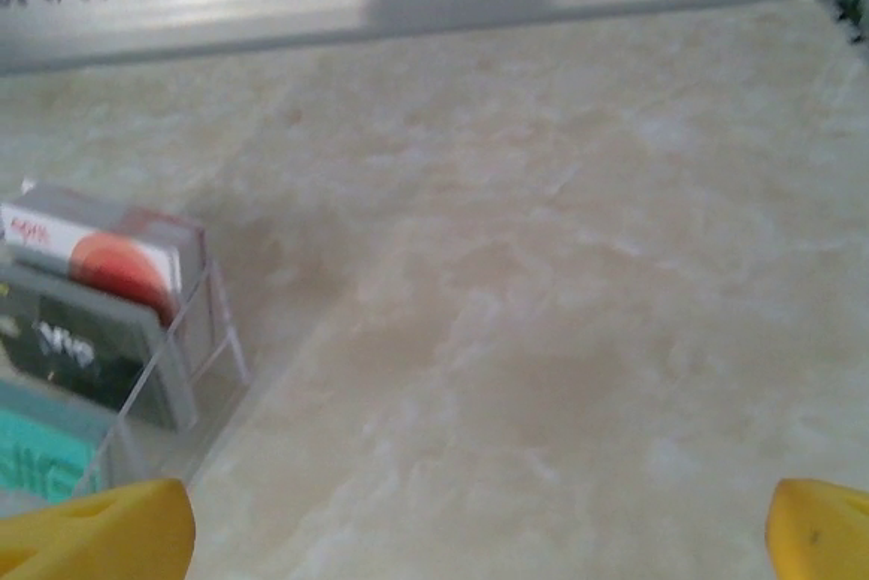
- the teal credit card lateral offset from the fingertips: left: 0.148 metres
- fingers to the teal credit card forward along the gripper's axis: 0.090 metres
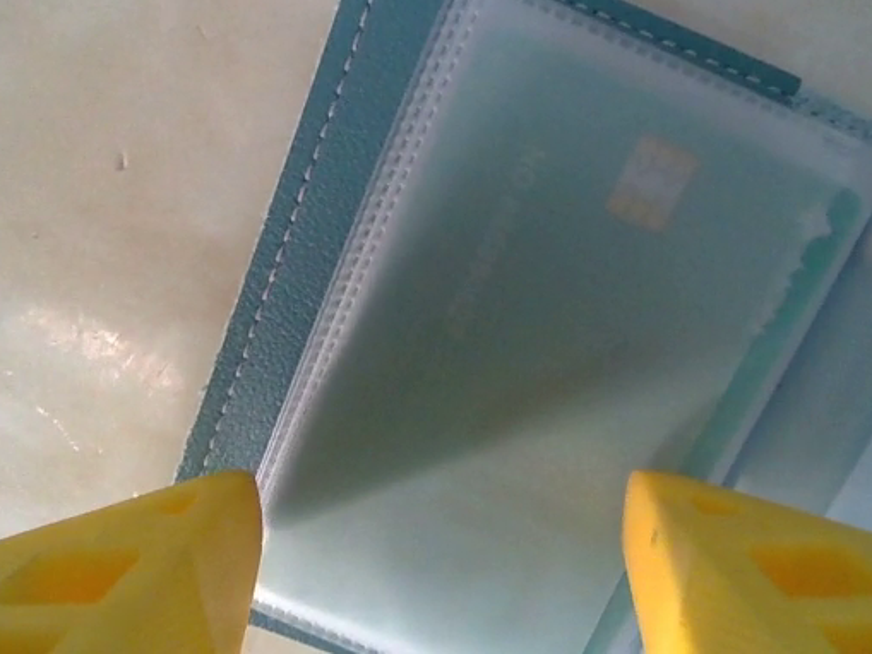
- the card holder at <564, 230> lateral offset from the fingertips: right: 0.016 metres
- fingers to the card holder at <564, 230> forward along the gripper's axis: 0.013 metres
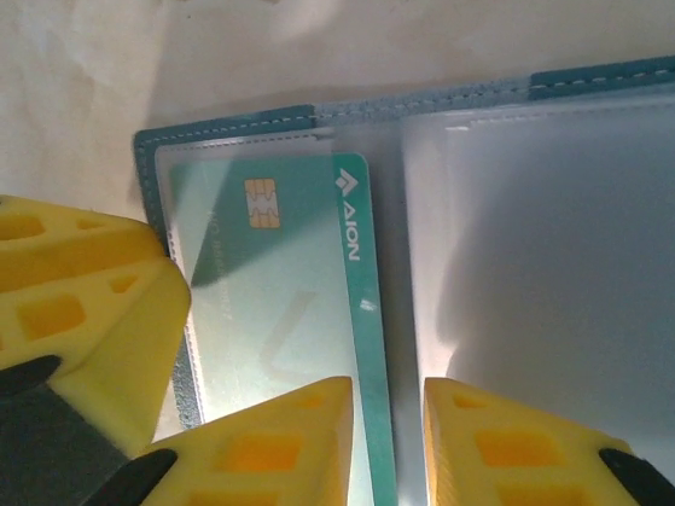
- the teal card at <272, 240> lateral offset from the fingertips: left: 0.026 metres
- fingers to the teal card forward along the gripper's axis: 0.026 metres
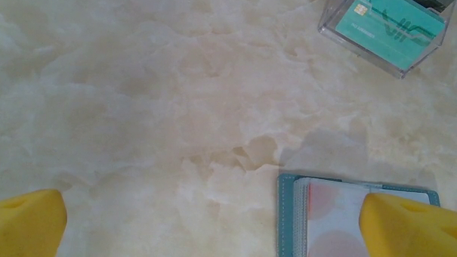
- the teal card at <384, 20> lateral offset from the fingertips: right: 0.163 metres
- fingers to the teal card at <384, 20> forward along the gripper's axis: 0.216 metres
